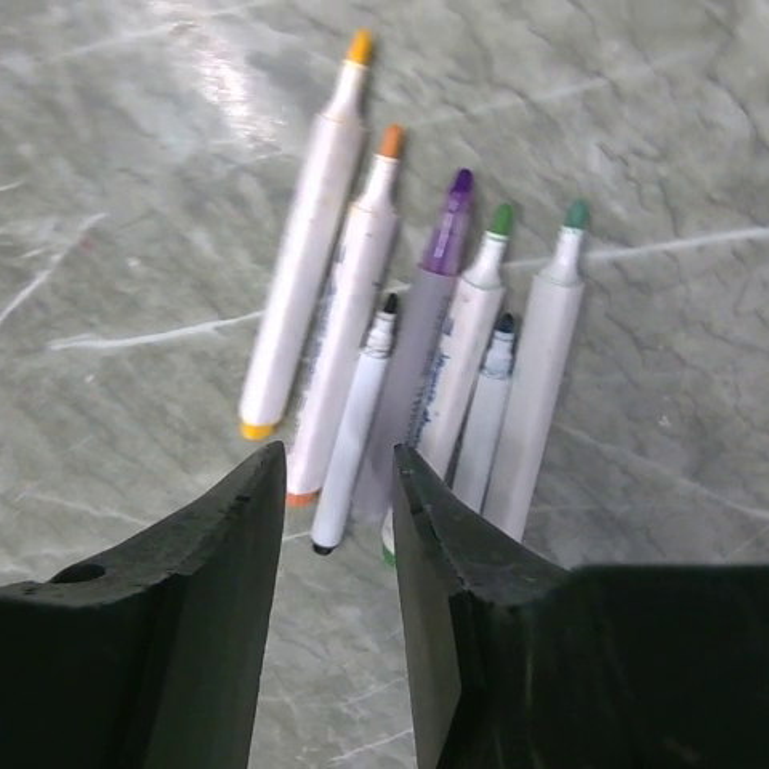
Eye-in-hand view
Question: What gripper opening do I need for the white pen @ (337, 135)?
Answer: 1.3 centimetres

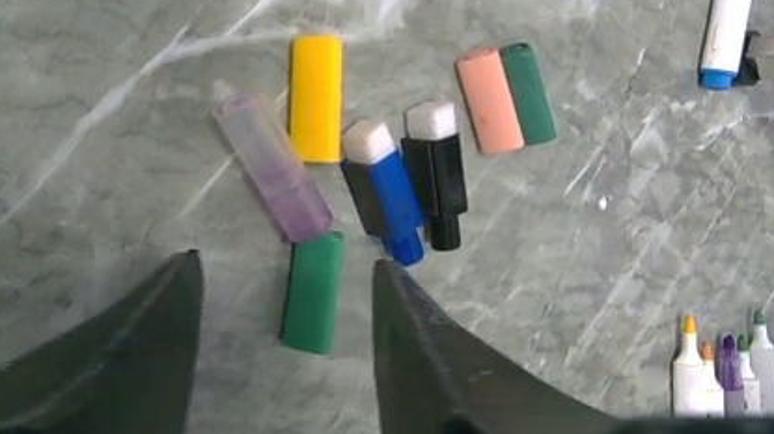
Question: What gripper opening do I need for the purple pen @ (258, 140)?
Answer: 1.2 centimetres

